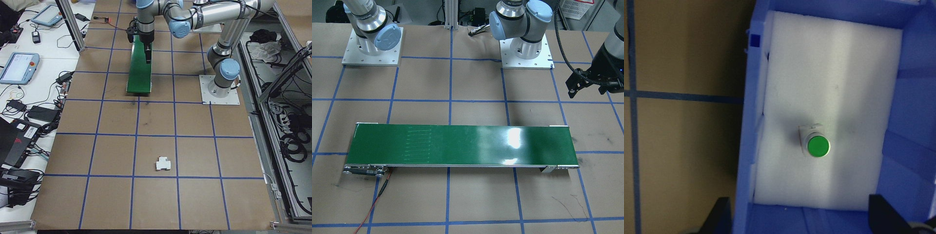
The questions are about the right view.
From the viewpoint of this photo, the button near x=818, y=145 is 29.7 cm away.
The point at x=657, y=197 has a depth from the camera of 36.7 cm.
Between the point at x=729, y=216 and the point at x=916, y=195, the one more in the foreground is the point at x=729, y=216.
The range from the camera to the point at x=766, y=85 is 33.9 cm.
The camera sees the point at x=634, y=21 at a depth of 32.5 cm.
